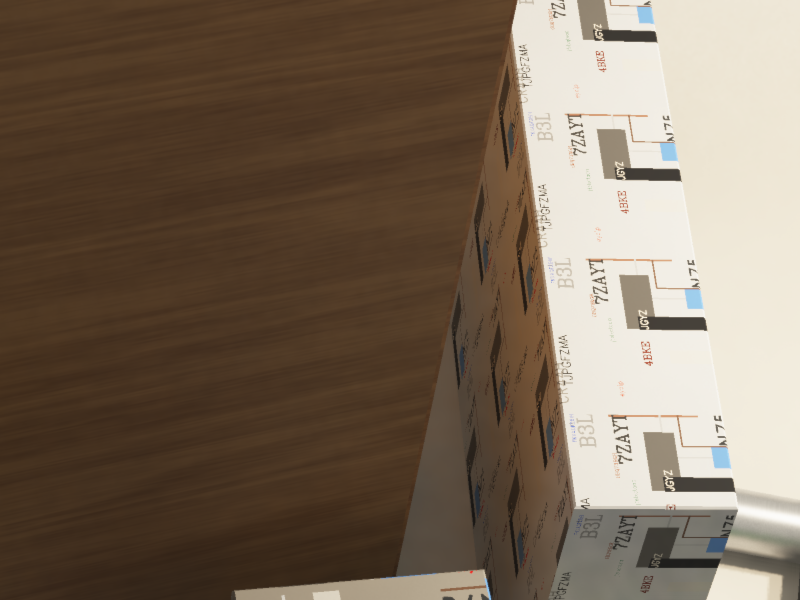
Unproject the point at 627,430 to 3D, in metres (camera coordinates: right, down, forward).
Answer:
(0.082, 0.047, 1.128)

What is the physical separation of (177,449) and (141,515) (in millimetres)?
37

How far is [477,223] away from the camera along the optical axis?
51.84 inches

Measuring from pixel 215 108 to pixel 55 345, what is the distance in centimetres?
10.9

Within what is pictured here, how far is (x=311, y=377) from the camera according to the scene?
104.2 cm

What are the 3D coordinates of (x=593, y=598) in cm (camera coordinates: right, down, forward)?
(7.1, 10.9, 115.2)

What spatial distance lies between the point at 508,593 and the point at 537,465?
0.079m

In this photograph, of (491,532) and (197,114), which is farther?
(491,532)

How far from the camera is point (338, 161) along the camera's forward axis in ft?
3.135

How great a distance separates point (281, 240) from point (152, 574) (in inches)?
7.05

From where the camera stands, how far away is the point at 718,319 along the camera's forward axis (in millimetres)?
1407

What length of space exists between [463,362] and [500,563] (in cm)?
12.6

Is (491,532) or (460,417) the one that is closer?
(491,532)

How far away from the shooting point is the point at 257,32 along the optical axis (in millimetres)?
896

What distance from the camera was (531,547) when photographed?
118.4 centimetres

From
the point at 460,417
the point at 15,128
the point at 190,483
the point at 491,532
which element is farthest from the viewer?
the point at 460,417

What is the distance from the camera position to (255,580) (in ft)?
3.713

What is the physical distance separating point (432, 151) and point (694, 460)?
20.9 cm

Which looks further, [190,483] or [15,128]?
[190,483]

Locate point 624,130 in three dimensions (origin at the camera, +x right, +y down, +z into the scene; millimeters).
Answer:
(87, -66, 1218)

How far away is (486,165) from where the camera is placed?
129.6 cm

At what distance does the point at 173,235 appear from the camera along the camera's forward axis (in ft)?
3.139

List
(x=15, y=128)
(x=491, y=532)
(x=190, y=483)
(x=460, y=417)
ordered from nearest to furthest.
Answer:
(x=15, y=128) → (x=190, y=483) → (x=491, y=532) → (x=460, y=417)
